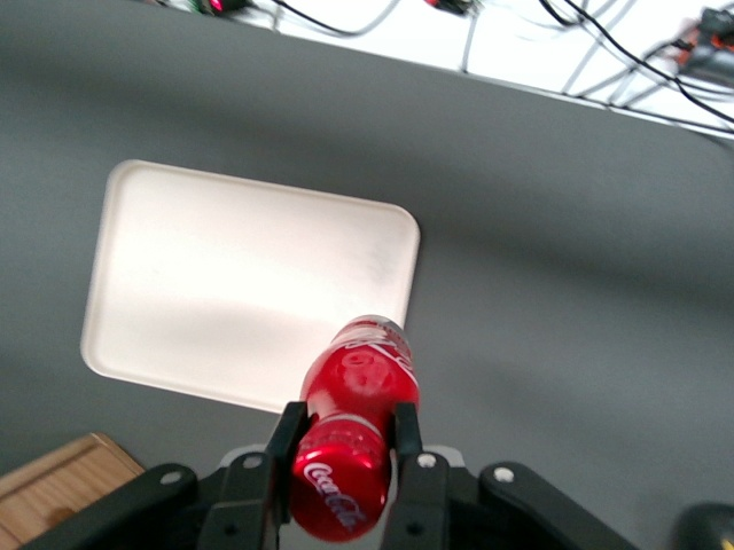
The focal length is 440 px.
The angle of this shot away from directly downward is 4 deg.
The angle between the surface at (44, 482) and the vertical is 14 deg.
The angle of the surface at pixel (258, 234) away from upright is 89 deg.
